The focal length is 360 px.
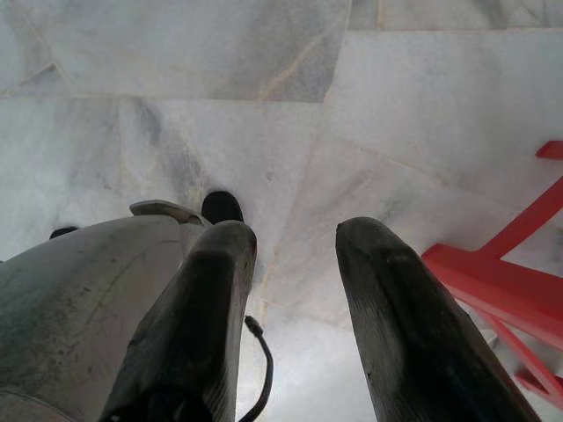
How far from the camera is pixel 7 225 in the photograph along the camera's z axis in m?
0.643

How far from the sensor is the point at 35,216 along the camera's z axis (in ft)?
2.104

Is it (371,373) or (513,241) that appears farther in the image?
(513,241)

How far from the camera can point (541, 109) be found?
64.6cm

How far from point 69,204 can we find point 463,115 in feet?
2.396

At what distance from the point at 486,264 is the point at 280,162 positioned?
1.193 feet

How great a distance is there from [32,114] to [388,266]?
2.440 feet

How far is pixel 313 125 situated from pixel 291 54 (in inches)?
5.02

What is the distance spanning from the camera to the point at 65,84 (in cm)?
62.2

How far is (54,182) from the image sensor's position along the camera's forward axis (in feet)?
2.086

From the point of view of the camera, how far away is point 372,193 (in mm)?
643

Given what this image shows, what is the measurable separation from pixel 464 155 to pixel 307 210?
1.002 ft

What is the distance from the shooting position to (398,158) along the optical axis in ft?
2.099

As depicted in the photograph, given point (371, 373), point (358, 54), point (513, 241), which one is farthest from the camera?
point (358, 54)

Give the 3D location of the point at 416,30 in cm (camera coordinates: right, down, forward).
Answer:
(24.1, -31.3, 62.7)

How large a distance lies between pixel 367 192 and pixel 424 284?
59.3cm

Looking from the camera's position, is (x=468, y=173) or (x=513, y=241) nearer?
(x=513, y=241)

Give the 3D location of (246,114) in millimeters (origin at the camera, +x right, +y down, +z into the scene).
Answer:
(-60, -162, 626)

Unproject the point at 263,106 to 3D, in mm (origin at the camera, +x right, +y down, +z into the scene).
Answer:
(-31, -176, 625)

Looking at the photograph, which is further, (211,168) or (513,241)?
(211,168)

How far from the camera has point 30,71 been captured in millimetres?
620

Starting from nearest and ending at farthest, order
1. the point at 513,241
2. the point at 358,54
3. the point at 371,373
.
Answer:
the point at 371,373
the point at 513,241
the point at 358,54

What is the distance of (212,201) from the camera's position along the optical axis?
628 mm
